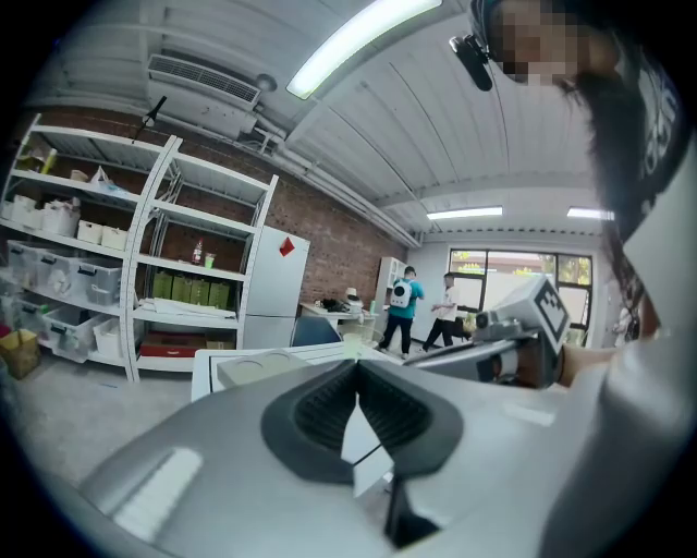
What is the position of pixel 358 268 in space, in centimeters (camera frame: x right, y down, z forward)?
(15.3, -19.6, 316.7)

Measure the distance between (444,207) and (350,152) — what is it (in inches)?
80.95

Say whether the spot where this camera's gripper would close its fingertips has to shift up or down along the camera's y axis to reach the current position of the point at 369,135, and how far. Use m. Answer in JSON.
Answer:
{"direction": "up", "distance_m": 1.782}

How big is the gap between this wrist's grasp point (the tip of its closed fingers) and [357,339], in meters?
0.659

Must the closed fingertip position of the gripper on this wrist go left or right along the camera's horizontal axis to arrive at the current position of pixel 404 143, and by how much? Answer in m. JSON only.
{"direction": "right", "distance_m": 0.645}

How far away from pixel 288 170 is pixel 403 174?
171.0cm

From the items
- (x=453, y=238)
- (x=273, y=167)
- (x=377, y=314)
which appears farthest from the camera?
(x=453, y=238)

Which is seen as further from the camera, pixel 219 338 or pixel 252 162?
pixel 252 162

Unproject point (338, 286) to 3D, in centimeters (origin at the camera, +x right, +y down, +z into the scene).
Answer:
(-22.2, 12.8, 283.2)

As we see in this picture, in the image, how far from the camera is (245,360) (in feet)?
1.321

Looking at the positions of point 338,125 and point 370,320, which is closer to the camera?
point 338,125

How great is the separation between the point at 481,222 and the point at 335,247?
315.2 centimetres

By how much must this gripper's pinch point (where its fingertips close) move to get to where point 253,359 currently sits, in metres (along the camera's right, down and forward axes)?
(-0.302, 0.189, 0.313)

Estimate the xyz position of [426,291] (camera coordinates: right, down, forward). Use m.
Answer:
(2.025, 0.344, 4.177)

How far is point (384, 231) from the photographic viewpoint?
3.704m

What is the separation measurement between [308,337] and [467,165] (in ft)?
8.880

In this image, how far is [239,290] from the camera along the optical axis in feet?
5.193

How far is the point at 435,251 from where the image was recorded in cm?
413.9

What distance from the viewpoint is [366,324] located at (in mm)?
2743

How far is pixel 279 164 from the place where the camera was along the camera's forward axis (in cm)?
183.0

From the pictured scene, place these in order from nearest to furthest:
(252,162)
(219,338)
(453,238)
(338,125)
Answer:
(219,338) < (338,125) < (252,162) < (453,238)

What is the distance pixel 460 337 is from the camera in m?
3.449

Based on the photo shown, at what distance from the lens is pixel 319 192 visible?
242.8 cm

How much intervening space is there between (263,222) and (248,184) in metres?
0.390

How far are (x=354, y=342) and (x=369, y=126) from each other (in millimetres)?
2174

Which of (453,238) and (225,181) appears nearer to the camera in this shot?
(225,181)

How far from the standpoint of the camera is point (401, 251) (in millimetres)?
4280
